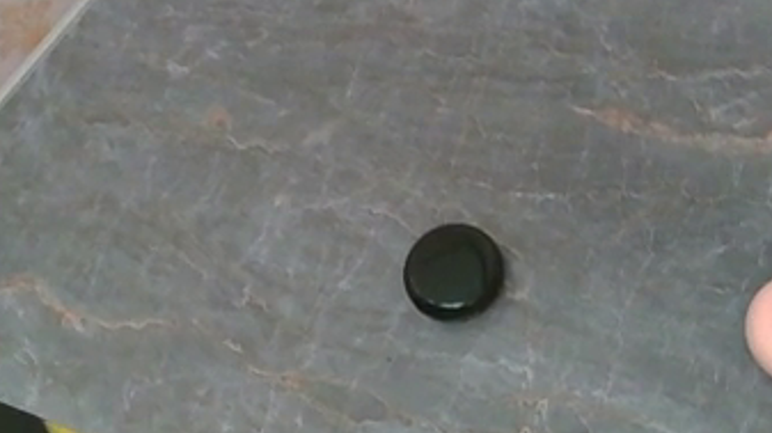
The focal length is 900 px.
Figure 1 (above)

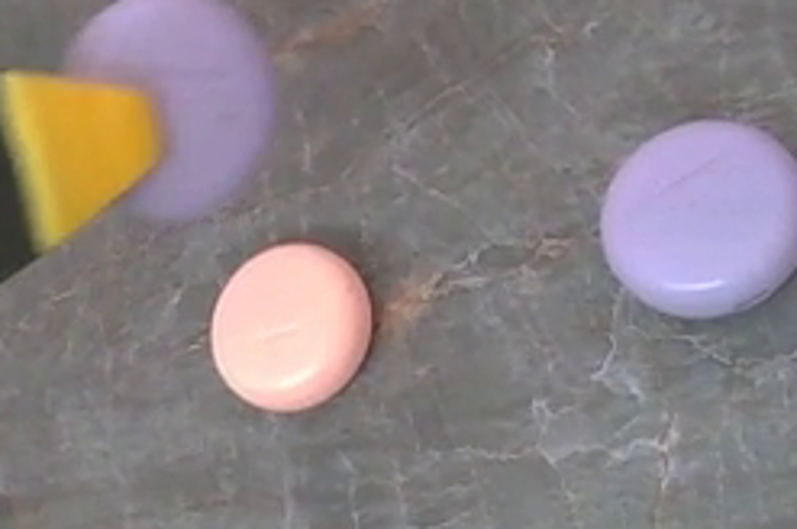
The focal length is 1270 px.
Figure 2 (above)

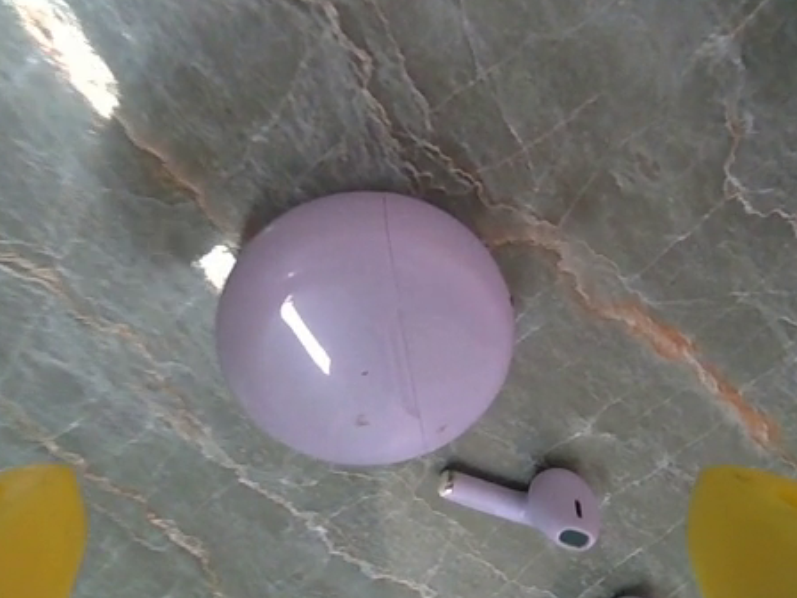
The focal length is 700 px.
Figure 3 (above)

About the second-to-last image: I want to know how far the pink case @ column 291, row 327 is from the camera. 14.1 in
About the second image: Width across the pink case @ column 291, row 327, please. 1.9 in
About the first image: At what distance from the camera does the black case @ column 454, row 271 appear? 16.8 in
